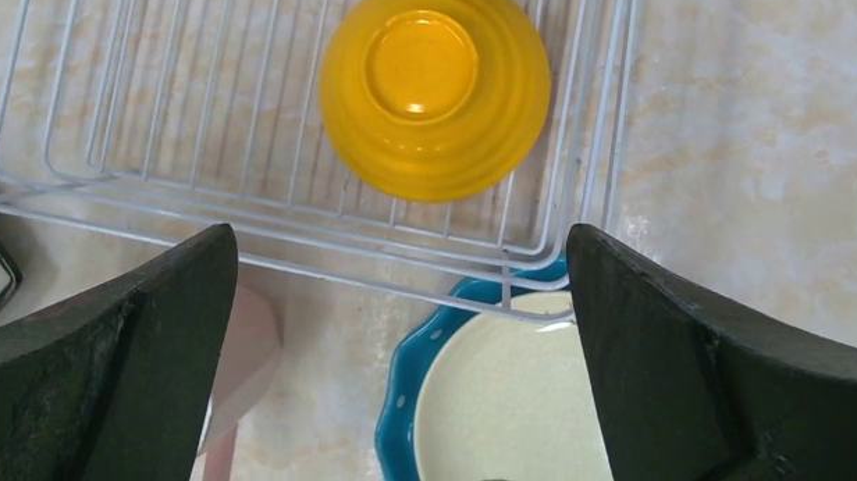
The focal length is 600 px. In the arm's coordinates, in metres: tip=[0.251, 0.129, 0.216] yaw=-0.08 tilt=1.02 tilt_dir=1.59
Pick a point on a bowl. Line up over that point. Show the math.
Bowl: at (436, 79)
Where the gripper would land: (459, 240)
Offset right in the picture ≈ -0.005 m
Offset up in the picture ≈ 0.075 m
Picture right, in the arm's axes = (cos(yaw), sin(yaw)) = (cos(-0.08), sin(-0.08)) = (0.997, -0.080)
Picture up, in the arm's axes = (-sin(yaw), cos(yaw)) = (0.080, 0.997)
Move = offset right × picture right + offset up × picture up = -0.005 × (0.997, -0.080) + 0.075 × (0.080, 0.997) = (0.001, 0.075) m
Goal = tip + move = (0.251, 0.129) + (0.001, 0.075) = (0.252, 0.204) m
Length of the move = √(0.001² + 0.075²) = 0.075 m
Lined up already (within 0.02 m)? 0.075 ≥ 0.02, so no
